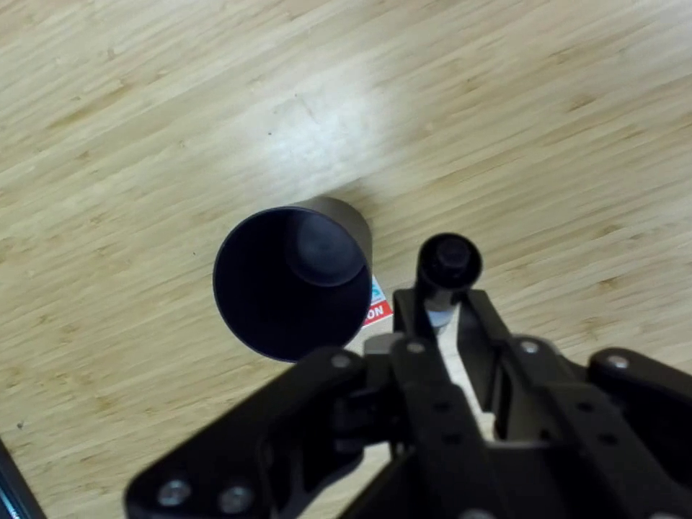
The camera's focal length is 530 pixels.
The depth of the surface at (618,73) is 35 cm.
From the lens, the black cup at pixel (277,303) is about 35 cm away.
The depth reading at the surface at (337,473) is 12 cm.
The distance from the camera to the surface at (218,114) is 39 cm.
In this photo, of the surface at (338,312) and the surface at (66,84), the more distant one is the surface at (66,84).
